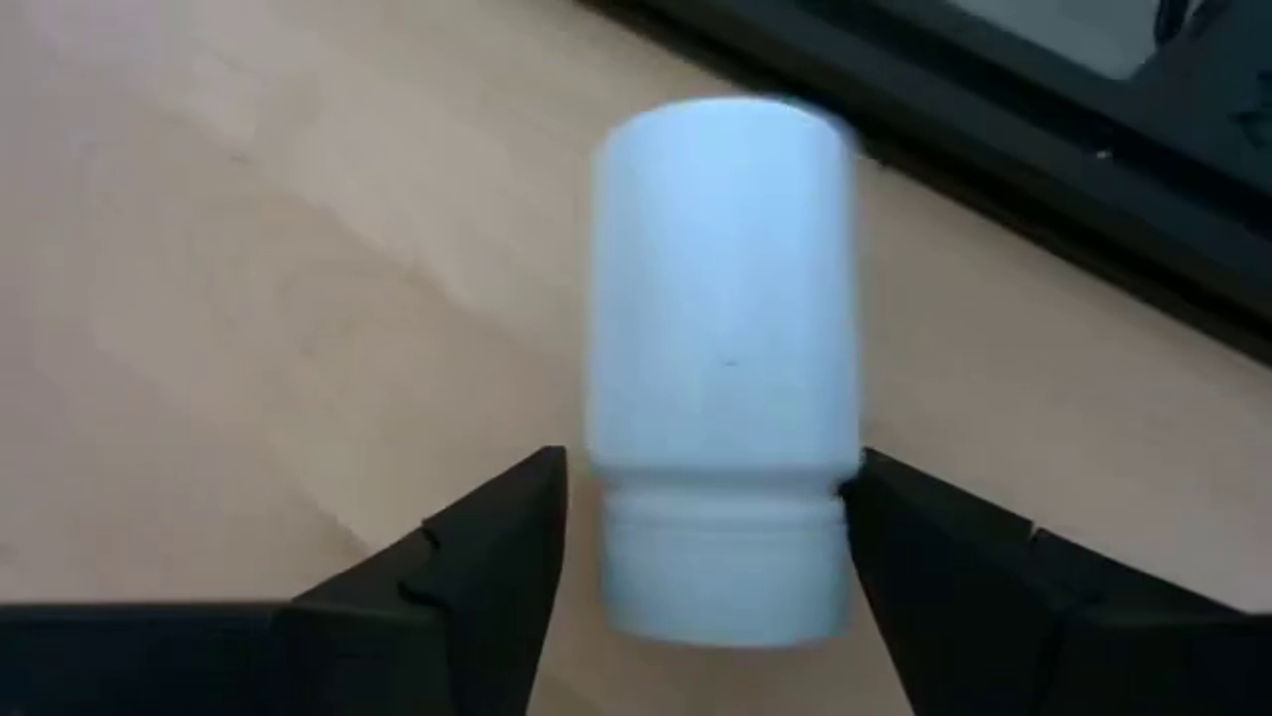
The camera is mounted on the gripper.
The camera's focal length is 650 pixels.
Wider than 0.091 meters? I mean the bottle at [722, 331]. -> no
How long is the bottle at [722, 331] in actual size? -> 0.076 meters
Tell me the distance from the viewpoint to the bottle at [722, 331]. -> 0.088 meters
